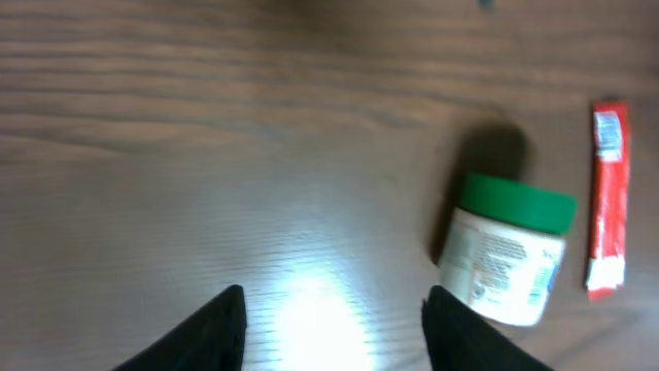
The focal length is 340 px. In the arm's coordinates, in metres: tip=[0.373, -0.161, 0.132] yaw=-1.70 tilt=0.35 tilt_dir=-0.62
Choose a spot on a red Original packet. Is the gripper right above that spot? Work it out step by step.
Red Original packet: at (612, 129)
Where the gripper would land: (296, 203)
Error right in the picture ~ 0.237 m
Error up in the picture ~ 0.055 m
Picture right, in the arm's axes = (cos(yaw), sin(yaw)) = (cos(-1.70), sin(-1.70)) = (-0.129, -0.992)
Picture up, in the arm's axes = (-sin(yaw), cos(yaw)) = (0.992, -0.129)
Move = error right * picture right + error up * picture up = 0.237 * (-0.129, -0.992) + 0.055 * (0.992, -0.129) = (0.024, -0.242) m
New position = tip + move = (0.373, -0.161) + (0.024, -0.242) = (0.397, -0.403) m
Length of the move = sqrt(0.024**2 + (-0.242)**2) = 0.243 m
Lined up (within 0.02 m)? 0.243 >= 0.02, so no
